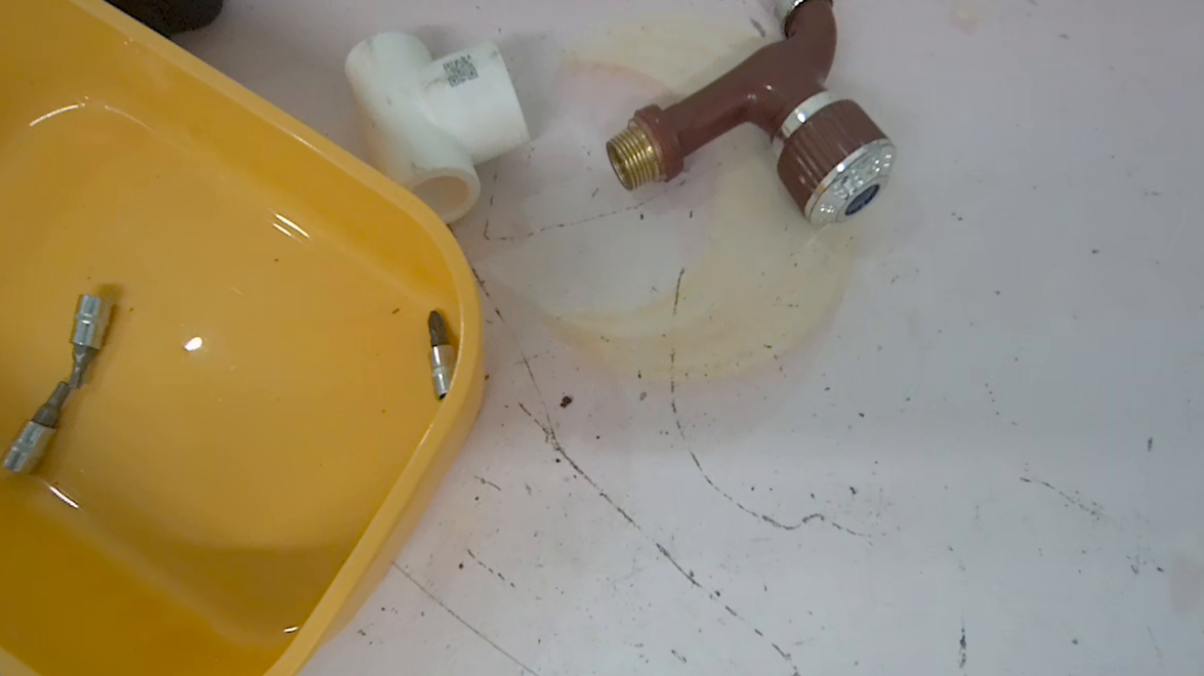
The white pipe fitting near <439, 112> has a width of 5.7 centimeters.
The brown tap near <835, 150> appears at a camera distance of 24.5 centimeters.
